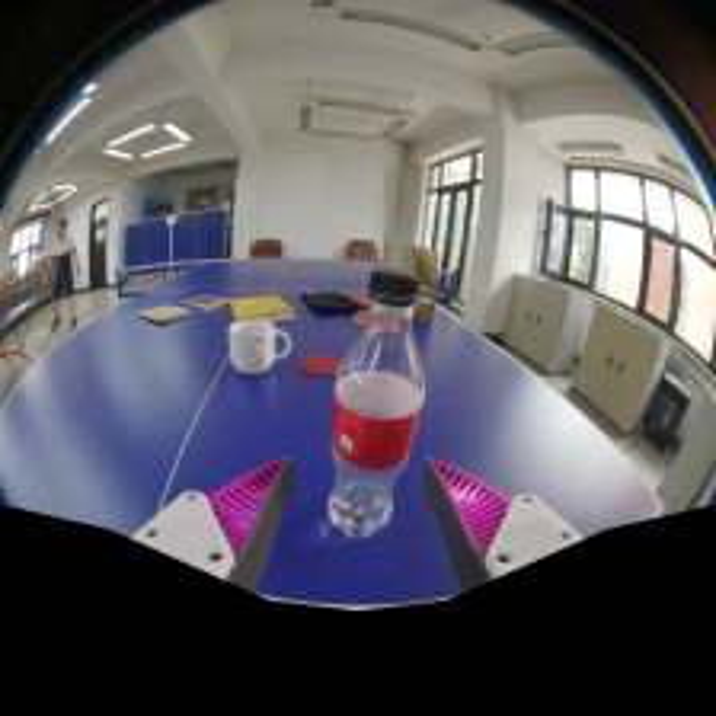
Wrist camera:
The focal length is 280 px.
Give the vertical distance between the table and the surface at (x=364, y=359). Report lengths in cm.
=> about 18.8 centimeters
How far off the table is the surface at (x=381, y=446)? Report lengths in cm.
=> about 13.7 centimeters
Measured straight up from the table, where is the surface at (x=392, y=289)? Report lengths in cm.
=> about 23.5 centimeters
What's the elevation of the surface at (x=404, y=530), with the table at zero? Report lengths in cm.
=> about 0.0 centimeters
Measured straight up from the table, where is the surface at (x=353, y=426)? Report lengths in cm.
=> about 14.8 centimeters
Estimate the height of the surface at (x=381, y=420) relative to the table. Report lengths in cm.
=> about 15.7 centimeters
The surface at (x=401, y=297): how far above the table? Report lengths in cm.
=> about 23.0 centimeters
